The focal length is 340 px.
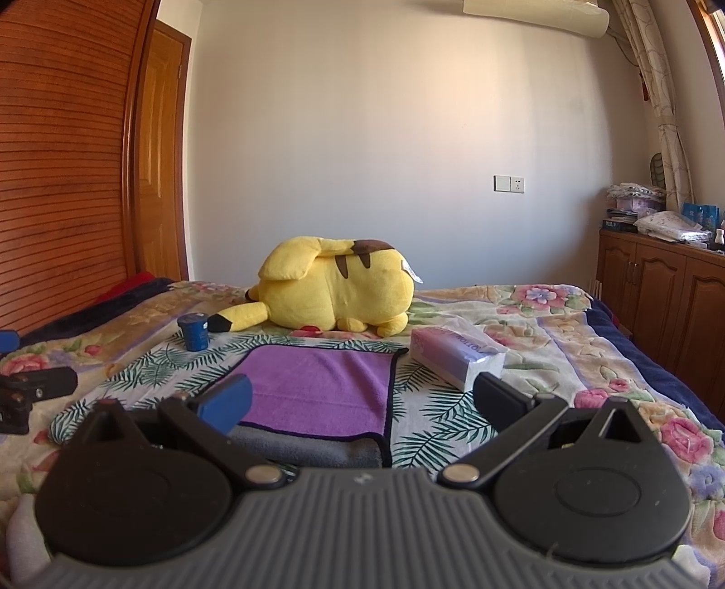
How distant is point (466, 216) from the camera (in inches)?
65.06

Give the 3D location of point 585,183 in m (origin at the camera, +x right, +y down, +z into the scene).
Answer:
(1.213, -0.626, 1.478)

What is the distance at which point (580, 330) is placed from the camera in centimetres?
74.6

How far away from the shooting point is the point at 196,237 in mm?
1915

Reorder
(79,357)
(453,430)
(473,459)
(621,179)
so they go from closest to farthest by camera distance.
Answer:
(473,459) → (453,430) → (79,357) → (621,179)

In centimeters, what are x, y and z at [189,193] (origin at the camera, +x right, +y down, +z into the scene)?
(-110.4, -65.5, 184.0)

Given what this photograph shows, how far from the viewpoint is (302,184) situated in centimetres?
173.5

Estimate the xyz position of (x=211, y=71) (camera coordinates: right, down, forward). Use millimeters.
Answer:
(-970, -1433, 1607)

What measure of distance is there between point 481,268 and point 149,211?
184.9cm

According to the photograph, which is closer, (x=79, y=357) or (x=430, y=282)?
(x=79, y=357)

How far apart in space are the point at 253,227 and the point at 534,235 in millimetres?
1571

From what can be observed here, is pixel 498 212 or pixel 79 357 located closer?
pixel 79 357

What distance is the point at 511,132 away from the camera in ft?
4.89

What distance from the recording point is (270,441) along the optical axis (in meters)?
0.35

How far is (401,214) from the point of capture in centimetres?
170.4

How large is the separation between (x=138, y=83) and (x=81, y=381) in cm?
96.4

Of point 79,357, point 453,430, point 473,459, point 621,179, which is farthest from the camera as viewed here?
point 621,179

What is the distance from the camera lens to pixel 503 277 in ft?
5.58

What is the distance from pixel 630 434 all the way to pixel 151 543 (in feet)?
0.34

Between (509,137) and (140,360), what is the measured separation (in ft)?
5.95

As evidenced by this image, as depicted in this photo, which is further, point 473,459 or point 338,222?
point 338,222

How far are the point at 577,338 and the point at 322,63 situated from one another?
1792 millimetres

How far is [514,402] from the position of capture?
9.3cm
